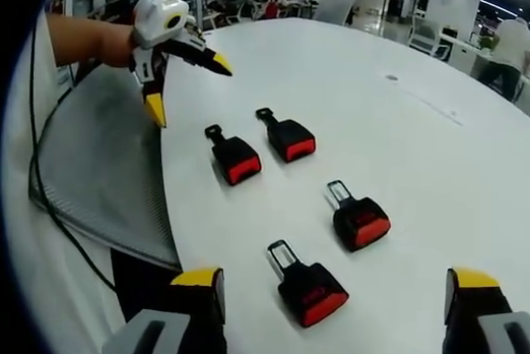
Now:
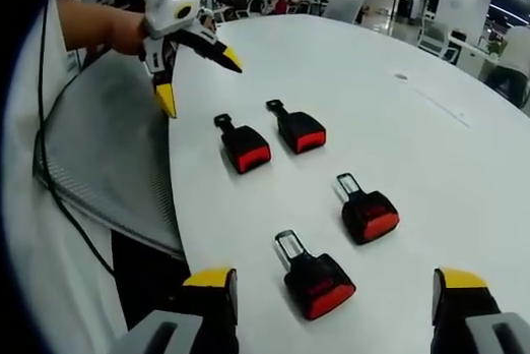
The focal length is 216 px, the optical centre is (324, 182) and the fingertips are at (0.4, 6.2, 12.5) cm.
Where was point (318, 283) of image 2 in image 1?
[311, 291]
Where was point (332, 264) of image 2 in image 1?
[324, 273]
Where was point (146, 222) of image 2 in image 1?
[143, 238]
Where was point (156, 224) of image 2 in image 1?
[153, 239]
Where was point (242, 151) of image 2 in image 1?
[232, 162]
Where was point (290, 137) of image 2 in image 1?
[280, 146]
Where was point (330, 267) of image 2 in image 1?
[322, 275]
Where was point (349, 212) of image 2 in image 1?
[340, 219]
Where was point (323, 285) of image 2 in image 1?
[316, 293]
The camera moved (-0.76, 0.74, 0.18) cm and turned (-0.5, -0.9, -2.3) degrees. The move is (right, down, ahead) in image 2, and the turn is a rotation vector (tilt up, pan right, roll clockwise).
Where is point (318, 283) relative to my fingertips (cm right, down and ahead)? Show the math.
Same point in image 1: (311, 291)
Lens distortion: small
Without the rotation = (311, 291) rotated by (0.5, 0.9, 2.3) degrees = (310, 288)
Shift in x = 310 − 318 = -8 px, too small to triangulate
Depth by eye ≈ 17.2 cm
Right of the camera ≈ -0.5 cm
Down from the camera ≈ 8.7 cm
From the fingertips = (right, down, depth) − fingertips = (-0.5, 8.7, 17.2) − (0.4, 6.2, 12.5) = (-0.9, 2.5, 4.7) cm
If I closed now, would that point be between the fingertips? no
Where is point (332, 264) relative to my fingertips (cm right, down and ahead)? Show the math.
Same point in image 1: (324, 273)
Lens distortion: small
Without the rotation = (324, 273) rotated by (0.5, 0.9, 2.3) degrees = (324, 271)
Shift in x = 324 − 332 = -8 px, too small to triangulate
Depth by eye ≈ 18.7 cm
Right of the camera ≈ 0.7 cm
Down from the camera ≈ 7.5 cm
From the fingertips = (right, down, depth) − fingertips = (0.7, 7.5, 18.7) − (0.4, 6.2, 12.5) = (0.3, 1.3, 6.2) cm
If I closed now, would that point be between the fingertips? no
